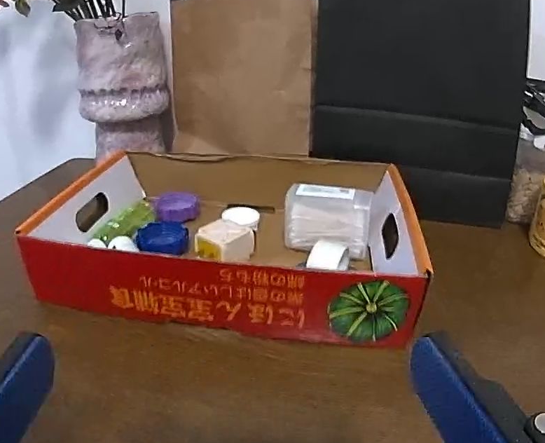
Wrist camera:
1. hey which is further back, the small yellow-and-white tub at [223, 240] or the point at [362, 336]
the small yellow-and-white tub at [223, 240]
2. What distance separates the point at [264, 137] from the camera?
around 21.8 inches
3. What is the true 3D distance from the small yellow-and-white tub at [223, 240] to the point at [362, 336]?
around 6.0 inches
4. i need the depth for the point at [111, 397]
around 10.2 inches
